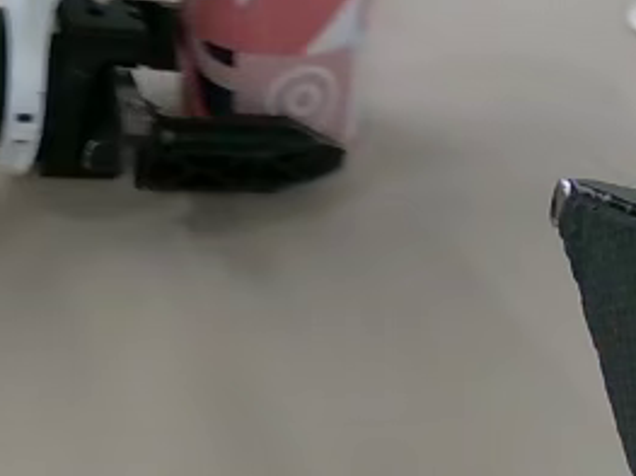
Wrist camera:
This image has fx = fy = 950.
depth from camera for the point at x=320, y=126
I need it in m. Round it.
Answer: The camera is 0.32m from the point at x=320, y=126.
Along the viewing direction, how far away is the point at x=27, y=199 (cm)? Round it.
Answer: 31cm from the camera.
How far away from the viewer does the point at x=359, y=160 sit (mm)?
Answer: Somewhere near 345mm.
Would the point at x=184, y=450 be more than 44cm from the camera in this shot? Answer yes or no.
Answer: No.
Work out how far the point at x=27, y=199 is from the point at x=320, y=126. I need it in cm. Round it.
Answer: The distance is about 10cm.
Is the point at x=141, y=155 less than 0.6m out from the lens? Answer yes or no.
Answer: Yes.
